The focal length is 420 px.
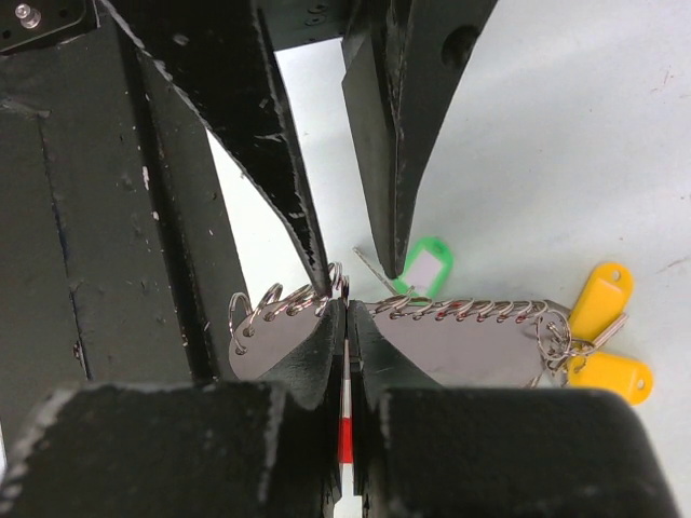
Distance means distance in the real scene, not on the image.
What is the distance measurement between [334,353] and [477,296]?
5.86 inches

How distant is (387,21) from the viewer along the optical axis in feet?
0.296

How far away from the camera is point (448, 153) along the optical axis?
0.236m

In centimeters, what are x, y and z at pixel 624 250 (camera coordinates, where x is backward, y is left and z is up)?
(-22.0, -14.4, 0.6)

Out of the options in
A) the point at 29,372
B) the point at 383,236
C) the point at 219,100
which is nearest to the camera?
the point at 219,100

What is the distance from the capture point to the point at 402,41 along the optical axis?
0.276 feet

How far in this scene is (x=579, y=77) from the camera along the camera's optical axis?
233mm

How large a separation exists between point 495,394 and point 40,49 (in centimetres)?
35.1

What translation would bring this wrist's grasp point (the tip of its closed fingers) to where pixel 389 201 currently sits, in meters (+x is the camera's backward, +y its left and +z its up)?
(0.028, -0.012, 0.034)

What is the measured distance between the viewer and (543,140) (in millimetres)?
231

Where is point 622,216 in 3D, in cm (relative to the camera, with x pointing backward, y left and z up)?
(-22.2, -14.4, 2.4)

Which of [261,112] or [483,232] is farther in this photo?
[483,232]

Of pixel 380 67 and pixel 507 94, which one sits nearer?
pixel 380 67

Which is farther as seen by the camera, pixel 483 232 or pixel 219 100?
pixel 483 232

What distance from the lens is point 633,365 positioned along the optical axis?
0.205 m

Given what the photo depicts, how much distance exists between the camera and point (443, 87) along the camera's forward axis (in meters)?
0.094

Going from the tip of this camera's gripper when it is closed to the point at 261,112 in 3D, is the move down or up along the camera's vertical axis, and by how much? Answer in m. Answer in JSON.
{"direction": "up", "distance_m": 0.047}

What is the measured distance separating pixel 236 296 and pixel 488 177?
0.512 feet

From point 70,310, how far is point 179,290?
6.5 centimetres

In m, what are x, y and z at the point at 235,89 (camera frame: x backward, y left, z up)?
(-0.080, 0.022, 0.033)

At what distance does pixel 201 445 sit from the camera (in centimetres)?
3.1

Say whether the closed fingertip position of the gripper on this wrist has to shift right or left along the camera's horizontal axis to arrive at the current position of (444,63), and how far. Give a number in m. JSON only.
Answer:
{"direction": "right", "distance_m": 0.021}

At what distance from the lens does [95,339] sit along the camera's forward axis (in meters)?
0.243

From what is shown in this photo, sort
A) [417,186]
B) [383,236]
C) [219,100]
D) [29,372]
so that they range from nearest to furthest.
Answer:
1. [219,100]
2. [417,186]
3. [383,236]
4. [29,372]

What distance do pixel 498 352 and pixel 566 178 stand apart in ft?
0.357

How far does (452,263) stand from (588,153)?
95mm

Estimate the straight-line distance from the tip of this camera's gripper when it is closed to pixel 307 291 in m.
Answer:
0.028
